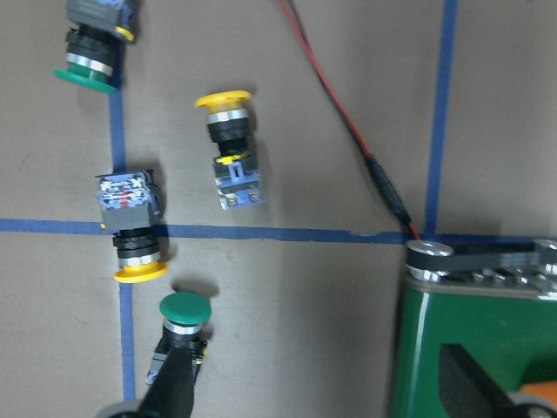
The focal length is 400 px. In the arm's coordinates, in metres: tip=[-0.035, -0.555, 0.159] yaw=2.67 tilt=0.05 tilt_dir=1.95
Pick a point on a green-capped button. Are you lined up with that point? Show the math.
Green-capped button: at (186, 309)
Going straight down, the gripper lands at: (290, 253)
Offset right in the picture ≈ -0.079 m
Offset up in the picture ≈ -0.034 m
Picture right, in the arm's axes = (cos(yaw), sin(yaw)) = (cos(2.67), sin(2.67)) = (-0.891, 0.454)
Picture up, in the arm's axes = (-sin(yaw), cos(yaw)) = (-0.454, -0.891)
Move = offset right × picture right + offset up × picture up = -0.079 × (-0.891, 0.454) + (-0.034) × (-0.454, -0.891) = (0.086, -0.006) m
Target = tip + move = (-0.035, -0.555) + (0.086, -0.006) = (0.051, -0.561) m
Length of the move = √(0.086² + (-0.006)²) = 0.086 m
Lined up (within 0.02 m)? 0.086 ≥ 0.02, so no
